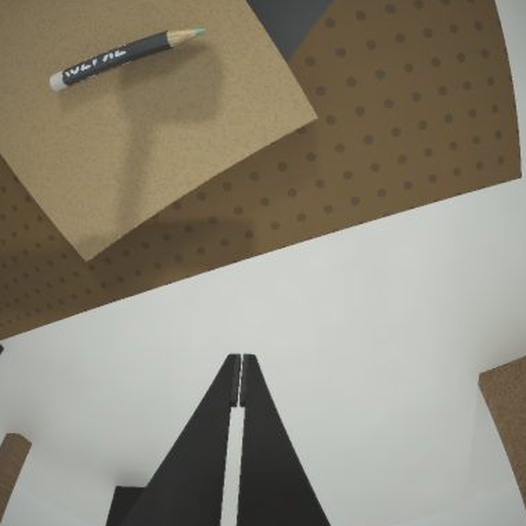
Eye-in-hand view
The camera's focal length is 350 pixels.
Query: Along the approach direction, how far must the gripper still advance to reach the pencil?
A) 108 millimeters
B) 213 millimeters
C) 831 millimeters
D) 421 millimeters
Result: A
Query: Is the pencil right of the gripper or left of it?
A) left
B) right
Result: A
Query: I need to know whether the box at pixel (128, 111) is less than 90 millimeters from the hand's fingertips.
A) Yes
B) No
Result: B
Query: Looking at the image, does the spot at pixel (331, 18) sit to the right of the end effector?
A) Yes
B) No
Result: A
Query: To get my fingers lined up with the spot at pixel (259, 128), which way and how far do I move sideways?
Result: right: 2 millimeters
